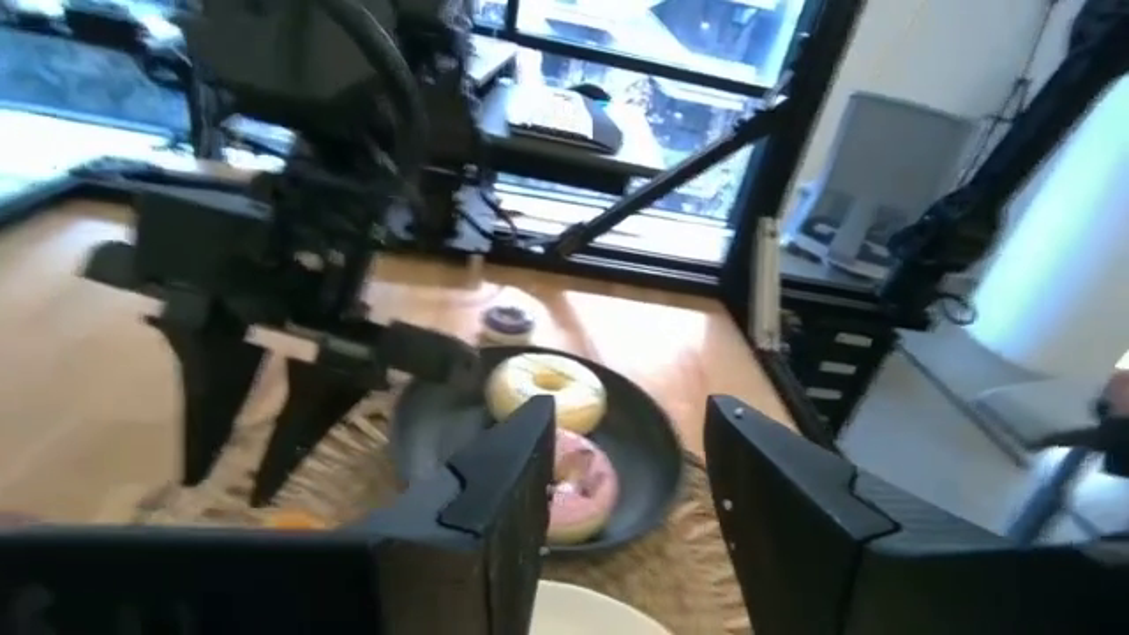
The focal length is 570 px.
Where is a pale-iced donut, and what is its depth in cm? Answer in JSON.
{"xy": [535, 373], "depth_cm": 42.2}
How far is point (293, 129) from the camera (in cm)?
22.3
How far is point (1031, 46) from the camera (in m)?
2.555
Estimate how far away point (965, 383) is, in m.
2.617
